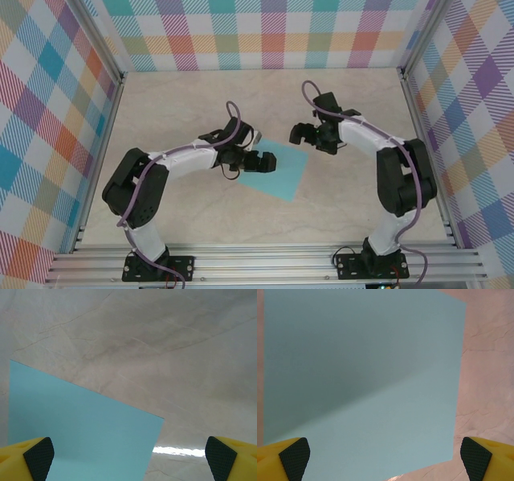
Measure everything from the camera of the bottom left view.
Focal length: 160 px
Centering the tool tip on the sheet @ [80, 429] calls for a sideways translation of 5.2 cm left.
The forward distance from the fingertips along the gripper's pointing direction to the sheet @ [80, 429] is 6.5 cm.
